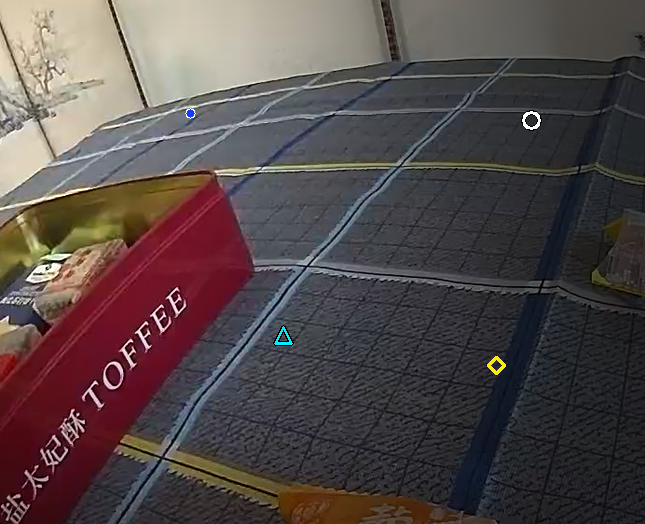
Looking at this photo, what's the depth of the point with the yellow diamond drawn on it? 17.5 cm
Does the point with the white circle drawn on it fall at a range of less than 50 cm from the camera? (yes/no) Yes
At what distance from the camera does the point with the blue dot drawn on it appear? 66.4 cm
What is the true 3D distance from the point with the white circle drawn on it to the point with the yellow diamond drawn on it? 24.5 cm
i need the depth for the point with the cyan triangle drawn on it 22.0 cm
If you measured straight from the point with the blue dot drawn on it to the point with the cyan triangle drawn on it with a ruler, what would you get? 51.2 cm
